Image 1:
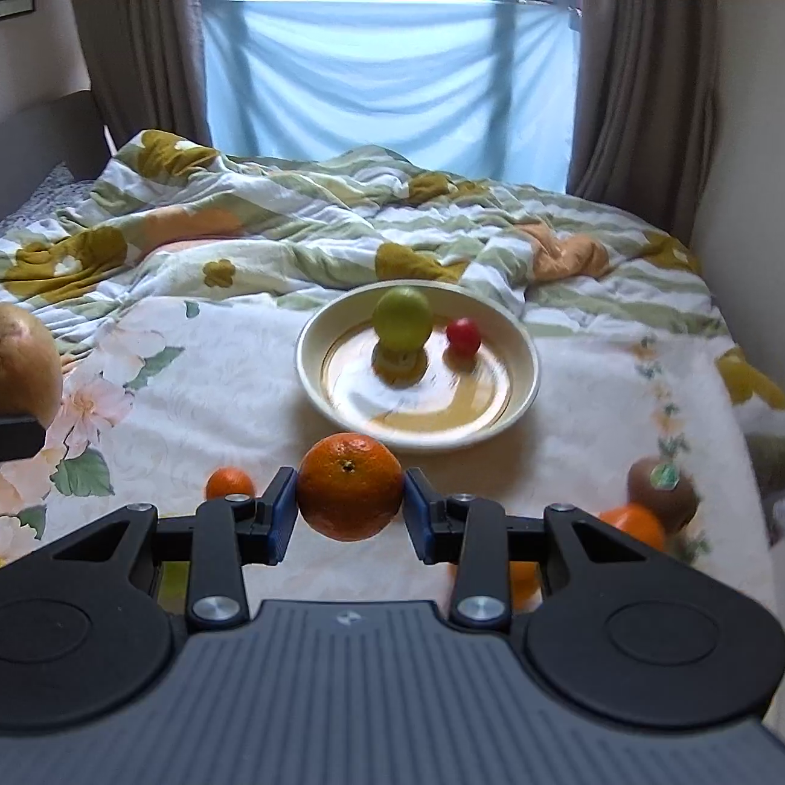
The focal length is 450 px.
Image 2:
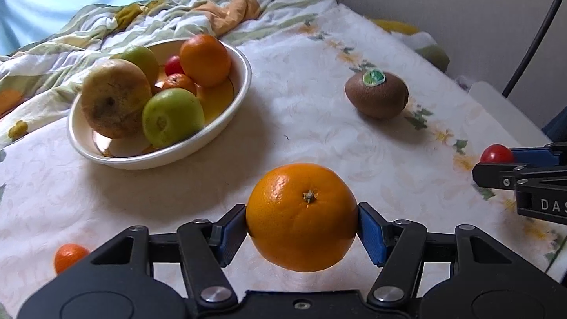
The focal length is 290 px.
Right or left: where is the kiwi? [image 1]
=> right
